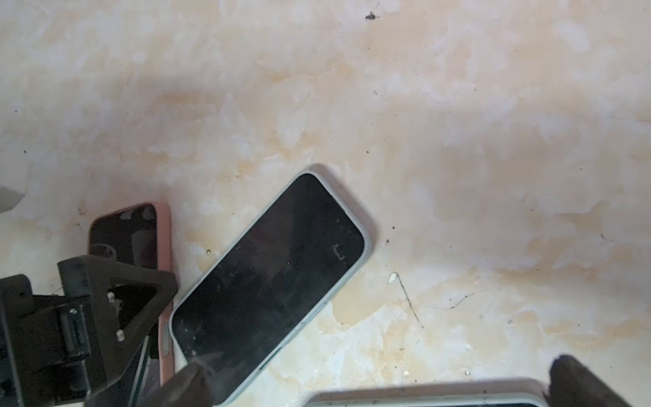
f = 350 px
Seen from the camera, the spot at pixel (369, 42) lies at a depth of 25.5 centimetres.
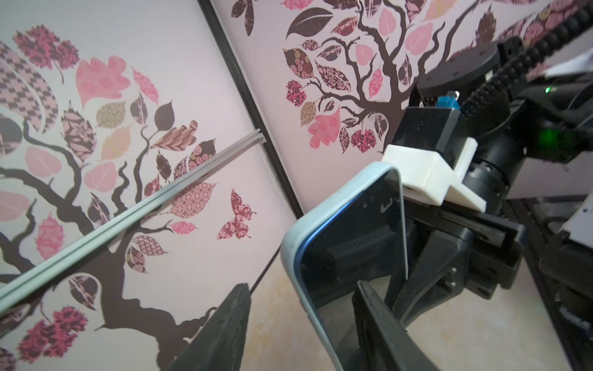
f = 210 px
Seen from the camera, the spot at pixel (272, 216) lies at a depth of 91.9 centimetres.
